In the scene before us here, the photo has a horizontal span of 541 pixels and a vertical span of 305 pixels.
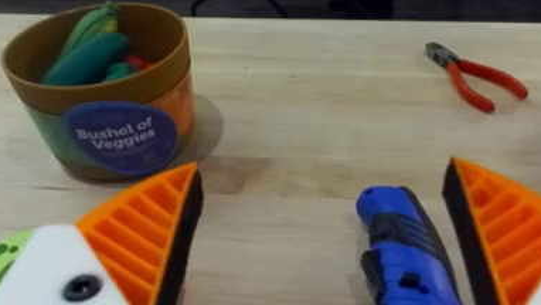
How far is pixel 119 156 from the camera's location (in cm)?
40.8

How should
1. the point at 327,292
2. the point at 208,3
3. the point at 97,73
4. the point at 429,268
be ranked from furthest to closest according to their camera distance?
the point at 208,3, the point at 97,73, the point at 327,292, the point at 429,268

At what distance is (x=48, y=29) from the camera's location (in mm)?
450

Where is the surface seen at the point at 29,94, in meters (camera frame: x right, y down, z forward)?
(-0.165, -0.040, 0.373)

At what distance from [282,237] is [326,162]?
3.50 inches

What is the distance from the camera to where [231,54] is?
58.9 cm

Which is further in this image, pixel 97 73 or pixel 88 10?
pixel 88 10

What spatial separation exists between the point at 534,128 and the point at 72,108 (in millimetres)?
384

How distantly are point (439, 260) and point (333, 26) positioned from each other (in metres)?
0.391

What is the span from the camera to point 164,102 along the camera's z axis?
1.313 feet

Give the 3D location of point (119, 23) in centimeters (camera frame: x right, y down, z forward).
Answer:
(-13.0, -11.2, 46.2)

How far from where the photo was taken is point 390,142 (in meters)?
0.449

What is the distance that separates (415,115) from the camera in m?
0.478

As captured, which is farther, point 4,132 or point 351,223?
point 4,132

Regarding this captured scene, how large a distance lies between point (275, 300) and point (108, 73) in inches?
8.91

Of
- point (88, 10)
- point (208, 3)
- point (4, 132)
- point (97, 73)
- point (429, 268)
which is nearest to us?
point (429, 268)

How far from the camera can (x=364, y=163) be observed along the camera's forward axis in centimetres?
42.9

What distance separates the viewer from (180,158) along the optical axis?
0.454 meters

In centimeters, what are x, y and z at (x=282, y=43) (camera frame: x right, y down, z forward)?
(1.5, -12.7, 60.3)

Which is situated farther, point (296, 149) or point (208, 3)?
point (208, 3)

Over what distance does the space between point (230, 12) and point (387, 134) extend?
243.3 cm

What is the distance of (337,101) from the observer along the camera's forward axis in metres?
0.503

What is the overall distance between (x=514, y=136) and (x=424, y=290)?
22.5cm
